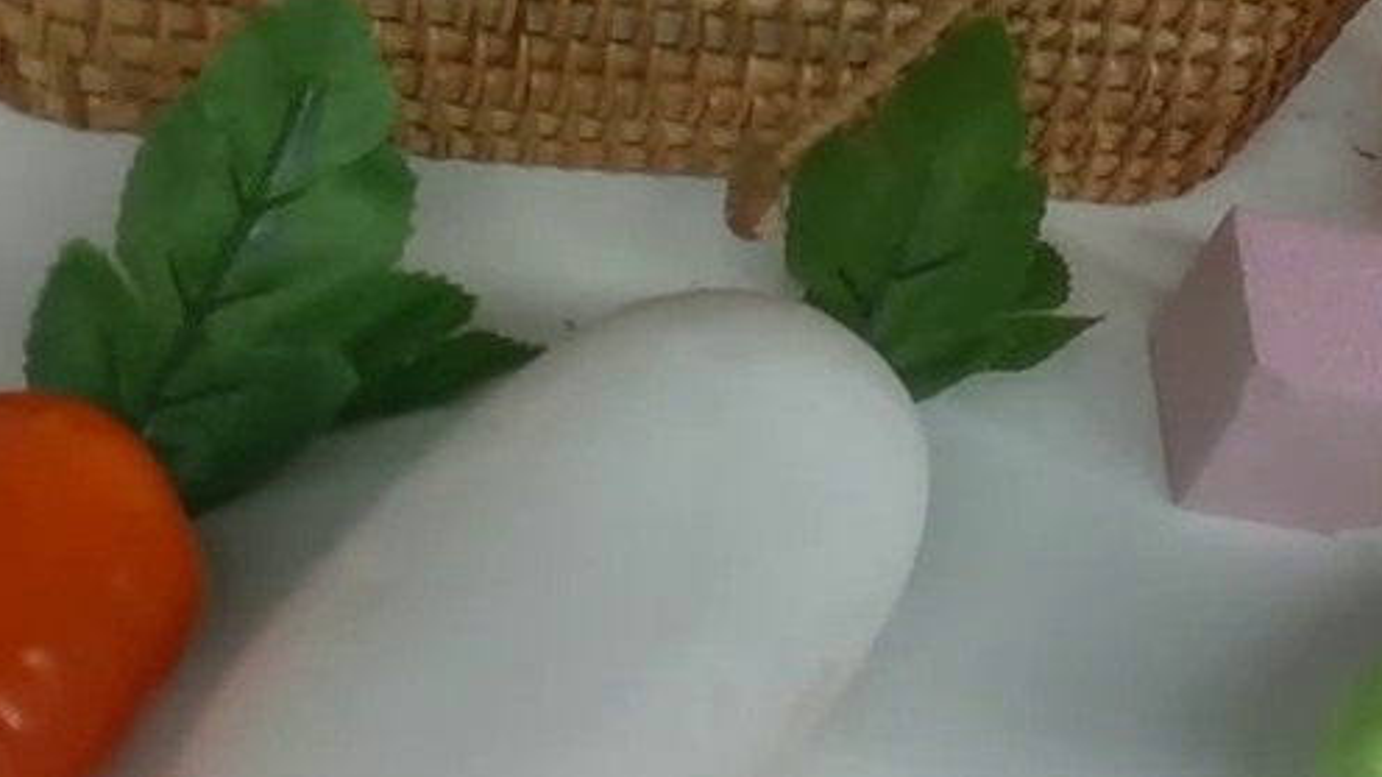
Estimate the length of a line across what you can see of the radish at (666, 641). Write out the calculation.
True size ≈ 5.6 cm
Edge pixels: (442, 441), (796, 756)
Apparent size = √((796 - 442)² + (756 - 441)²) = 474 px
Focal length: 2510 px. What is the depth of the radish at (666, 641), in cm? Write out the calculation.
Distance = focal length · true size / apparent size = 2510 · 5.6 / 474 = 29.7 cm
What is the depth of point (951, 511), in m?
0.37
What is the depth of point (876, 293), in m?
0.35
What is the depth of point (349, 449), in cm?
33.4
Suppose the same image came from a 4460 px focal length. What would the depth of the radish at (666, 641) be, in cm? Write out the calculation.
Distance = focal length · true size / apparent size = 4460 · 5.6 / 474 = 52.7 cm
